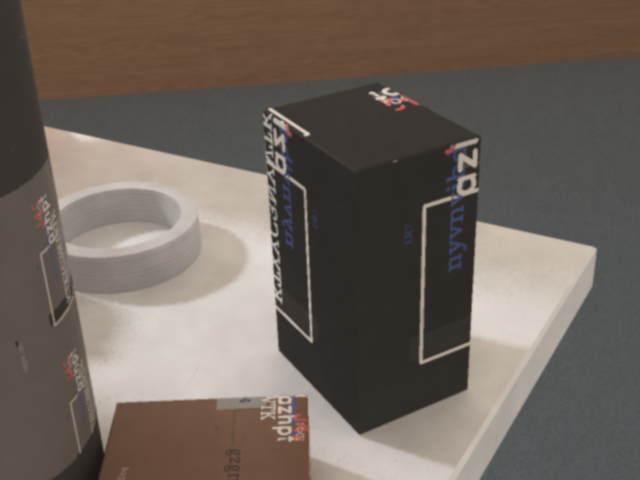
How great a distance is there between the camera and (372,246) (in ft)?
1.28

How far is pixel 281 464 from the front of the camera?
0.37 m

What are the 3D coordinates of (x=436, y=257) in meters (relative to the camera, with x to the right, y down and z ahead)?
(0.050, 0.007, 0.412)

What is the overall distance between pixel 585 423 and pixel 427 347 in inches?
56.94

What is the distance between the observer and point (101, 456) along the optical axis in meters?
0.40

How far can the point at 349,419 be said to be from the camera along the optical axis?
0.44m

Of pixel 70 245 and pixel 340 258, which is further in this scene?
pixel 70 245

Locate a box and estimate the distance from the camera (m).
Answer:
(373, 249), 0.392 m

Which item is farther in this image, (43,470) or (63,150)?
(63,150)

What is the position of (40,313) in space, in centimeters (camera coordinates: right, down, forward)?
(-9.6, 2.5, 33.4)

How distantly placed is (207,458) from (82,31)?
10.019ft

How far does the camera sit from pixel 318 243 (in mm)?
416

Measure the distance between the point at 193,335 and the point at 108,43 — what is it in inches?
114.79

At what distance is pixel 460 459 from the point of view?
42.0 centimetres

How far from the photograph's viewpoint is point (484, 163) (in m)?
2.77

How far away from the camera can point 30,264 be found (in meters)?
0.32

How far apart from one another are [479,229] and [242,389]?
20.4 cm

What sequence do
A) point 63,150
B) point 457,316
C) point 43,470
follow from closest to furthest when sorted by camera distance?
point 43,470 → point 457,316 → point 63,150
